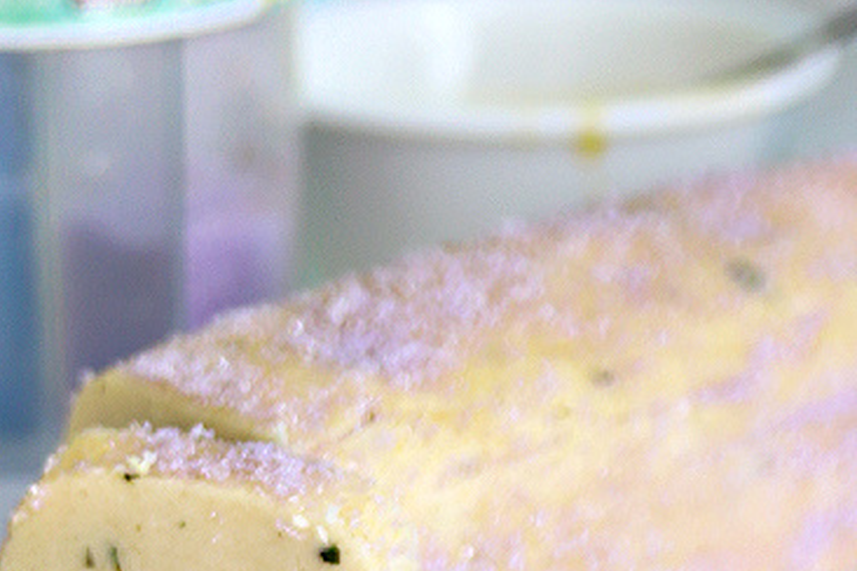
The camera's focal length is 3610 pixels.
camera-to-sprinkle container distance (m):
0.437
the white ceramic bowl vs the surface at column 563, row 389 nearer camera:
surface at column 563, row 389
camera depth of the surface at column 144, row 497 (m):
0.386
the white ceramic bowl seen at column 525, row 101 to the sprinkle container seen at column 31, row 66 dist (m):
0.113
